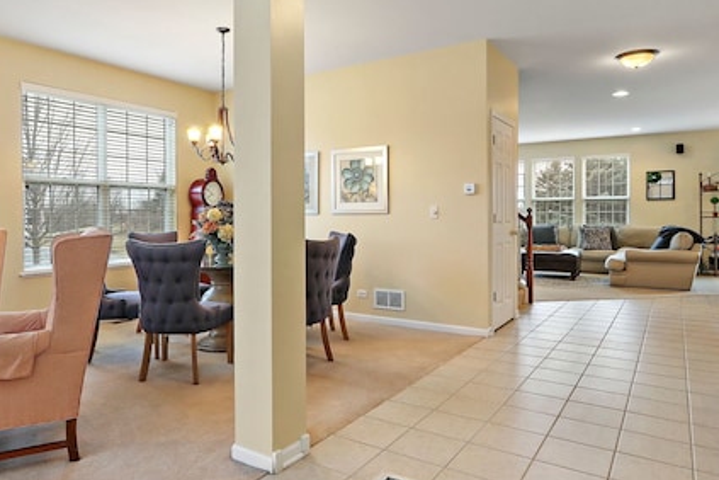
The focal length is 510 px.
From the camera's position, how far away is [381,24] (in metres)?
4.17

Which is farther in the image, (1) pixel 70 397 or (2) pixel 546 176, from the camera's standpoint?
(2) pixel 546 176

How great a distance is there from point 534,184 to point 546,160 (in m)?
0.58

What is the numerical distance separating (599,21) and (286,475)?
4.13 m

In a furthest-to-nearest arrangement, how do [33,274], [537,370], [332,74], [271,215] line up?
[332,74] → [33,274] → [537,370] → [271,215]

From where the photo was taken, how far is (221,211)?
4.05m

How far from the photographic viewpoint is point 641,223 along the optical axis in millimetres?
10626

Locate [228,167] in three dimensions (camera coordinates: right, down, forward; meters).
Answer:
(-1.71, -0.95, 6.42)

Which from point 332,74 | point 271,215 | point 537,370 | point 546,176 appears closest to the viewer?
point 271,215

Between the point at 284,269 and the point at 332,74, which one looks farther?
the point at 332,74

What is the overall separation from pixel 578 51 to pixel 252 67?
3.99m

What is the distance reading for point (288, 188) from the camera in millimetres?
2293

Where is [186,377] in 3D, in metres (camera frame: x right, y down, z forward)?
(-1.22, 0.95, 3.54)

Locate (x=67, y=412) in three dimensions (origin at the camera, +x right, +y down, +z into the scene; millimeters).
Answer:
(-1362, 795, 2323)

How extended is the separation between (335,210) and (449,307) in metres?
1.61

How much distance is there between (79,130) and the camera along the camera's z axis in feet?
16.3

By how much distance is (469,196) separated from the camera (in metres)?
4.83

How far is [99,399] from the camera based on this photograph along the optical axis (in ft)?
10.2

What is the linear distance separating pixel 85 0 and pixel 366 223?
326 centimetres

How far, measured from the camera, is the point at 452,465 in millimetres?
2411

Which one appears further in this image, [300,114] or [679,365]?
[679,365]

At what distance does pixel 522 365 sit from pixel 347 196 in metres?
2.49

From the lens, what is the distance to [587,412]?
3.09 meters
